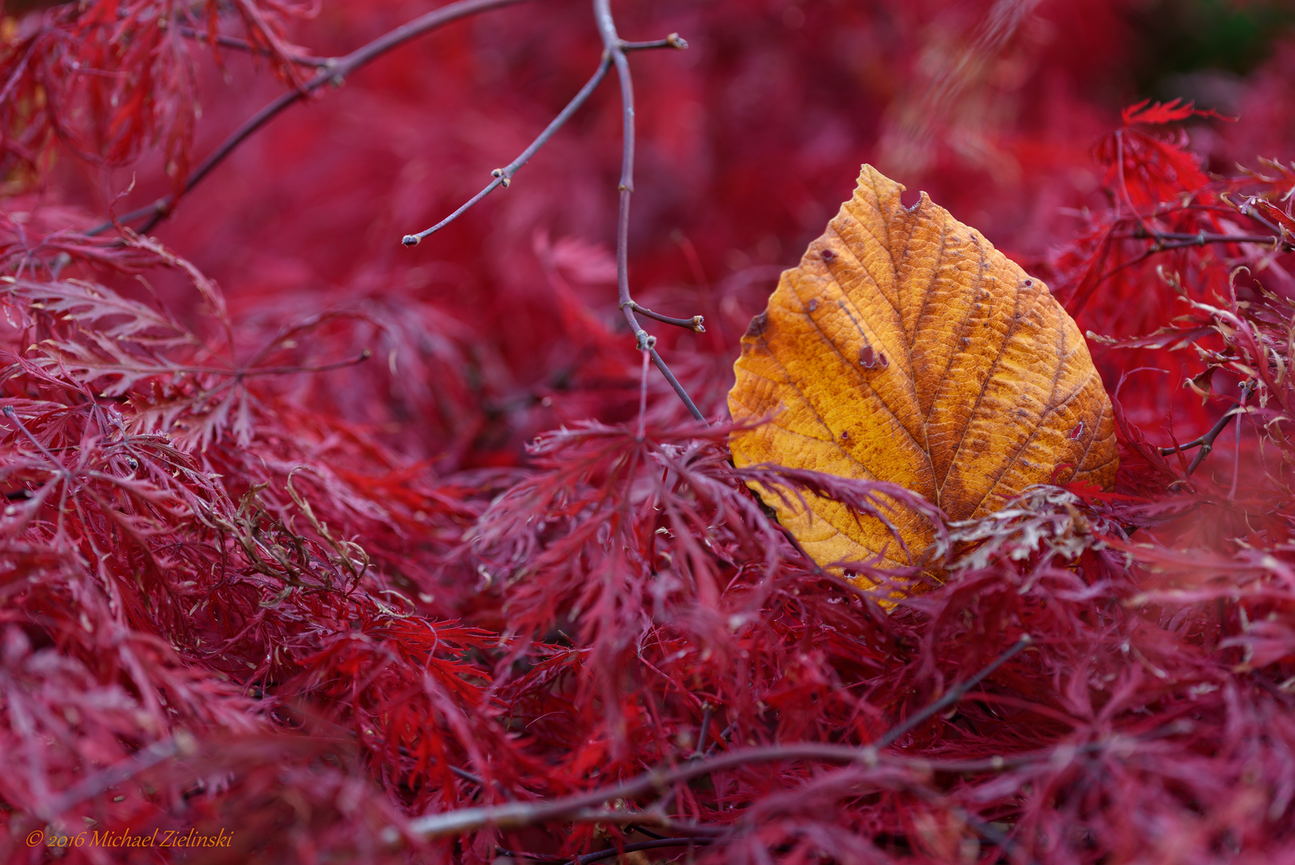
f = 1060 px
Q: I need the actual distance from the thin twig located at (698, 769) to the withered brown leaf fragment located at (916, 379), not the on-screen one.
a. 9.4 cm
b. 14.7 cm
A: a
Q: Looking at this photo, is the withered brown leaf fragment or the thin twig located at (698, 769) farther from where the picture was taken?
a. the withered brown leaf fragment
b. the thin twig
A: a
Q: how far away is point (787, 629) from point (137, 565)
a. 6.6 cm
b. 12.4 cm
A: b
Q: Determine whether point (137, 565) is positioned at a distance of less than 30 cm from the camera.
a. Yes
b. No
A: a
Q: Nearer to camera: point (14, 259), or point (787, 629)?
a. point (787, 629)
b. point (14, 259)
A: a
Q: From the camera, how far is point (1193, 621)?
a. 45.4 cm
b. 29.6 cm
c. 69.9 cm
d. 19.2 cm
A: d
